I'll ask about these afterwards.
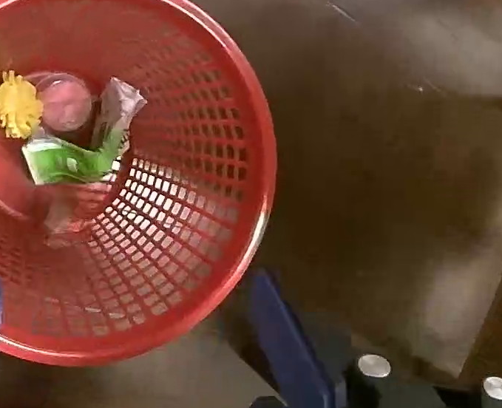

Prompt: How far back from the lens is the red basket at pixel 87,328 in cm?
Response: 24.9 centimeters, roughly.

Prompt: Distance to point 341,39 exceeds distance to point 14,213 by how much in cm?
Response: Close to 16.8 centimeters.

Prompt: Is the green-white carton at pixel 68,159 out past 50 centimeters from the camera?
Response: no

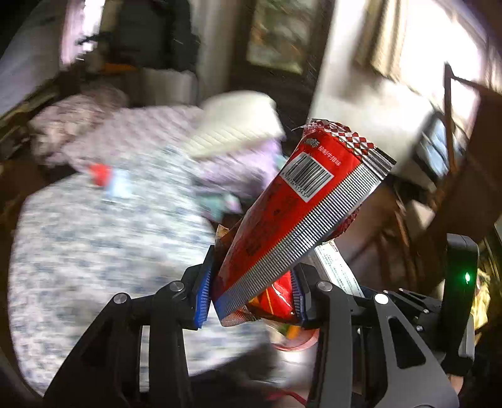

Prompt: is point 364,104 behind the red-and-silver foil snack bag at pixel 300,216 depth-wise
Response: yes

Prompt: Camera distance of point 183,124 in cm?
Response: It's 101.6 centimeters away.

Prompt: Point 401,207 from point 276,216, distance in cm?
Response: I'd say 72.3 centimeters.

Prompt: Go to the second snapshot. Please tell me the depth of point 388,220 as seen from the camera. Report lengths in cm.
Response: Its depth is about 60.3 centimeters.

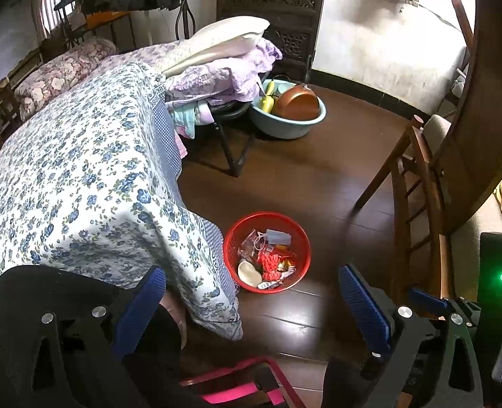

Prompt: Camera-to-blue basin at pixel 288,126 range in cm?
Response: About 83.7 centimeters.

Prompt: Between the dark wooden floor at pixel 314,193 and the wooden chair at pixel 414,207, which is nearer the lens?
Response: The nearer one is the wooden chair.

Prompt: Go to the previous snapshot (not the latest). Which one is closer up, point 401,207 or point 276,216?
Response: I'd say point 276,216.

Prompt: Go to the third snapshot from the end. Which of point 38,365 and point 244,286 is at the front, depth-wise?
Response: Point 38,365 is the nearer one.

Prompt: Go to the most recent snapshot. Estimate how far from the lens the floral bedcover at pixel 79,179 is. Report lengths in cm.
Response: Around 18.8 centimeters.

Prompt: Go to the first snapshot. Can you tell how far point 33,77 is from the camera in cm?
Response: Maybe 32.3 centimeters.

